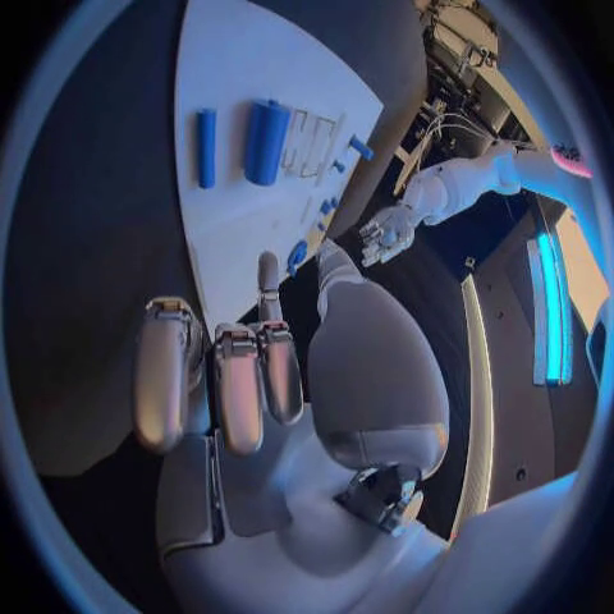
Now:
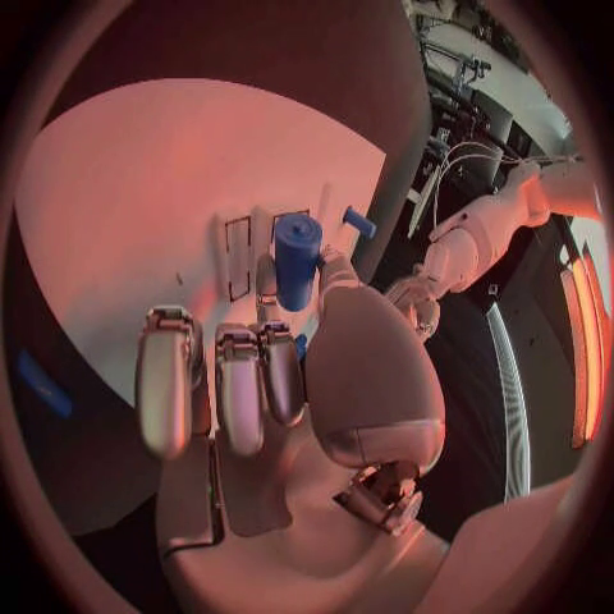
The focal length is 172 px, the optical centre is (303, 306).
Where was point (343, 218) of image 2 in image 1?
[349, 141]
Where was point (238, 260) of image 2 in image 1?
[291, 139]
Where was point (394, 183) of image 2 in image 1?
[388, 131]
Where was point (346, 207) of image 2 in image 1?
[352, 134]
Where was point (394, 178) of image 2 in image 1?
[388, 127]
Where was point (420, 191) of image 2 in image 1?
[409, 152]
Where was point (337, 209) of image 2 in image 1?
[346, 134]
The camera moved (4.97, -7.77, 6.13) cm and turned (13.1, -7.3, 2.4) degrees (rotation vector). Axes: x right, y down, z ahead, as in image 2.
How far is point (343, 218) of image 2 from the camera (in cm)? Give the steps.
Match in image 1: (349, 141)
Lens distortion: too large to triangulate
Depth ≈ 22.0 cm
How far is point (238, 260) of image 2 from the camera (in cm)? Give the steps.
Match in image 1: (291, 139)
Lens distortion: too large to triangulate
Depth ≈ 11.8 cm
